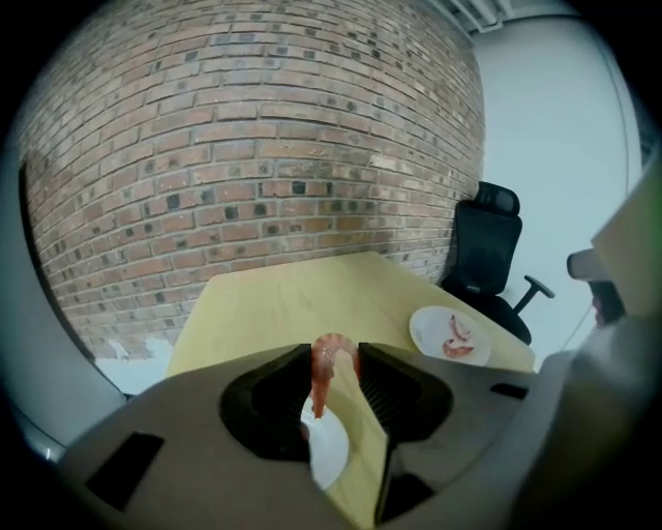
nearer item, the surface at (261, 176) vs the surface at (419, 251):
The surface at (261, 176).
the surface at (277, 280) or the surface at (417, 193) in front:
The surface at (277, 280).
farther from lens, the surface at (384, 137) or the surface at (197, 235):
The surface at (384, 137).
the surface at (296, 234) distance to camera:
51 centimetres.
distance the surface at (197, 235) to the surface at (277, 280):
29 centimetres.
